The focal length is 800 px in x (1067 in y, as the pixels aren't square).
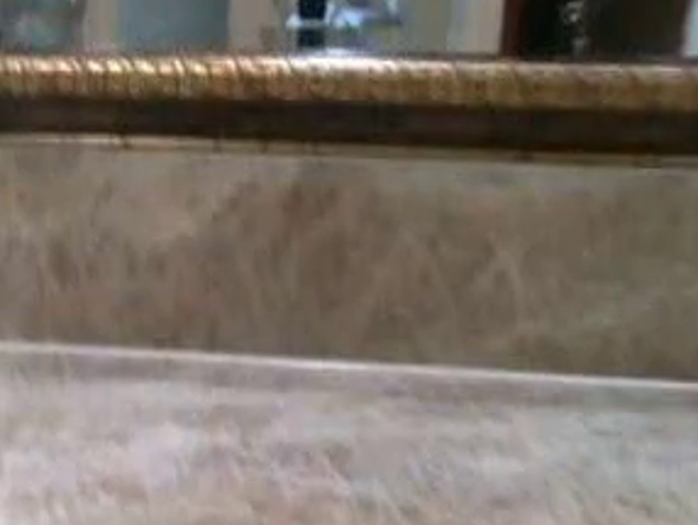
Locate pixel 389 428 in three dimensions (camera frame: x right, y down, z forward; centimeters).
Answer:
(2.6, 8.6, 55.4)

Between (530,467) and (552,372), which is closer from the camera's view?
(530,467)

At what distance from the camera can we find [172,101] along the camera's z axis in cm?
59.9

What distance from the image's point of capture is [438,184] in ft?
2.038

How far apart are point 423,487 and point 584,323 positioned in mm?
205

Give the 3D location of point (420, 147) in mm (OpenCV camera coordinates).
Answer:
(50, -62, 619)

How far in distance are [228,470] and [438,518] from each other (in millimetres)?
129

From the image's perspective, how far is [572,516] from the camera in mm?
479

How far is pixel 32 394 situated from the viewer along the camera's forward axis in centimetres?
55.3

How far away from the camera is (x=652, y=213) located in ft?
2.067

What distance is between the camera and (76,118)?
0.598 metres

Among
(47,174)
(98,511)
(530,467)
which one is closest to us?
(98,511)

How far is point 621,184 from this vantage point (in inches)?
24.68

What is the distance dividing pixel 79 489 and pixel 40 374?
0.151m

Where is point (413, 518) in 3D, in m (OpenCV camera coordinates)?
(0.036, 0.111, 0.464)

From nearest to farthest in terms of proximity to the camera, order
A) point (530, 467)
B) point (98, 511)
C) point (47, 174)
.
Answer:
point (98, 511) < point (530, 467) < point (47, 174)

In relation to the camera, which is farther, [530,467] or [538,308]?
[538,308]

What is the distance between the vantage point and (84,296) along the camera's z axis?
0.619 metres

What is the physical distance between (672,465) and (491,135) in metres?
0.209

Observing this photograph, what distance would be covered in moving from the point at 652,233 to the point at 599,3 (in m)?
1.010

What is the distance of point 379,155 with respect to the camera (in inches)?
24.29

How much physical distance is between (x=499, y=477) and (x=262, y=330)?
20.8cm
